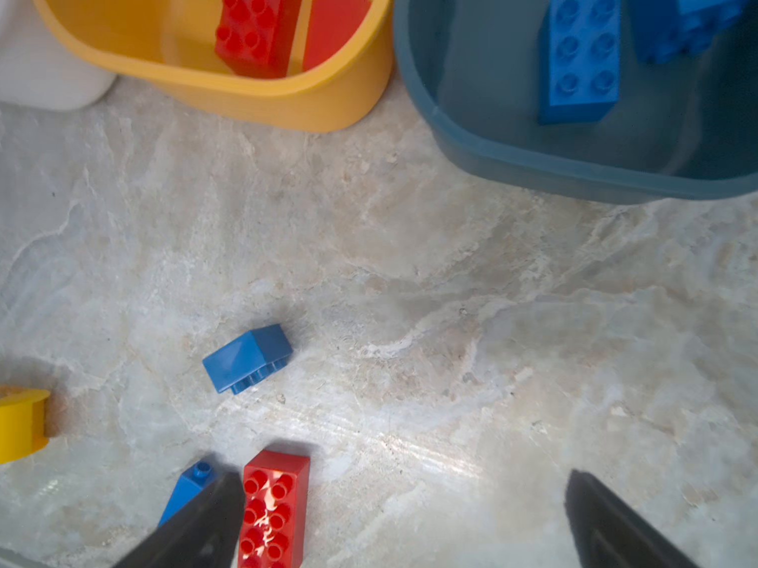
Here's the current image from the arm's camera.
Q1. Determine the left-right offset of the blue brick at column 258, row 352 from the fingertips. (in centimeters)
A1. Left: 7.5 centimetres.

Q2. how far ahead along the gripper direction is the white container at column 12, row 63
(in centimeters)
A2. Around 13.5 centimetres.

Q3. Along the approach direction, how far must the gripper still advance to reach the blue brick at column 258, row 352 (centimeters)?
A3. Around 8.3 centimetres.

Q4. The white container, left of the hand or right of it?
A4. Left.

